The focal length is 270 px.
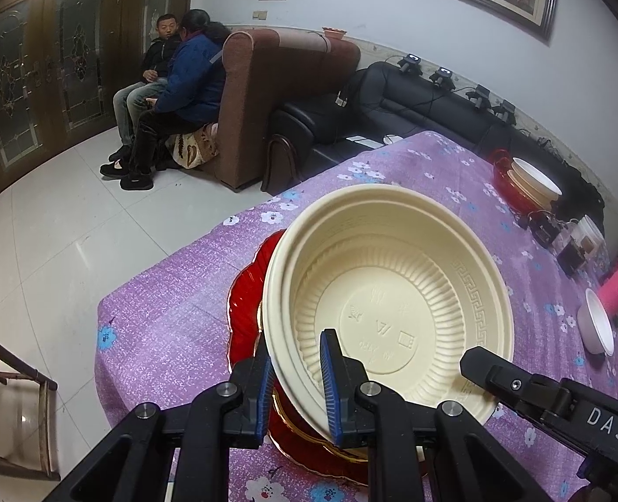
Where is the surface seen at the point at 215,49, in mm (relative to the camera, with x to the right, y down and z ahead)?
(-436, -989, 987)

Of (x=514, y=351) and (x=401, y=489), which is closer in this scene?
(x=401, y=489)

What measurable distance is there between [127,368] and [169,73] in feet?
4.91

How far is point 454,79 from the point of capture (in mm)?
1263

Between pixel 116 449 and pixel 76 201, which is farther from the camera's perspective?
pixel 76 201

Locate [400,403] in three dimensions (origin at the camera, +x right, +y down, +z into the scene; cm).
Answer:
(2.8, 4.6, 6.9)

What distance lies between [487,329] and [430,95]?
158.6cm

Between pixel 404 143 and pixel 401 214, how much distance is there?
449 millimetres

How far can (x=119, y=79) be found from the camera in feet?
5.92

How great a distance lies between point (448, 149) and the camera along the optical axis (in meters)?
0.60

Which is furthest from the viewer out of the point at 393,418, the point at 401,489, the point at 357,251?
the point at 357,251

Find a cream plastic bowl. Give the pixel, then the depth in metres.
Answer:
(390, 295), 0.164 metres

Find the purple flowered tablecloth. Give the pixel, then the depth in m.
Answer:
(170,322), 0.168 m

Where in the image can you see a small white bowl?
(596, 326)

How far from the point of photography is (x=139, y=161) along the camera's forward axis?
4.485 feet

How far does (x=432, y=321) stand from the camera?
0.16 metres

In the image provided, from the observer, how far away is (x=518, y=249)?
0.36 meters

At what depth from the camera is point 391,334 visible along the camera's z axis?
6.00 inches

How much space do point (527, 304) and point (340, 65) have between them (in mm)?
1666

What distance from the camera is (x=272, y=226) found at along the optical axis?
0.26 meters

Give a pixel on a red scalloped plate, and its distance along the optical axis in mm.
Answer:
(247, 295), 159 mm
